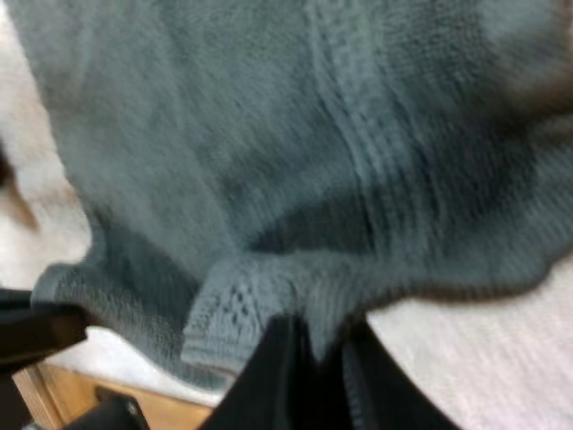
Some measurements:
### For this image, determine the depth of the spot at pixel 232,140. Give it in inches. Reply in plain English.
The distance from the camera to the spot at pixel 232,140 is 6.6 in.

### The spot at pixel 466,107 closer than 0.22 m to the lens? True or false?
True.

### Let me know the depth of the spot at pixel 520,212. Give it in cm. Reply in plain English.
The z-distance from the camera to the spot at pixel 520,212 is 11.9 cm.

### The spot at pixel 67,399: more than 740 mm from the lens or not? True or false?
False.

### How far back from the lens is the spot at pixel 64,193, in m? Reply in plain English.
The camera sees the spot at pixel 64,193 at a depth of 0.372 m.

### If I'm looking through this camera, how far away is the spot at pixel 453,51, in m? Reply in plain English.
In camera coordinates, the spot at pixel 453,51 has a depth of 0.111 m.

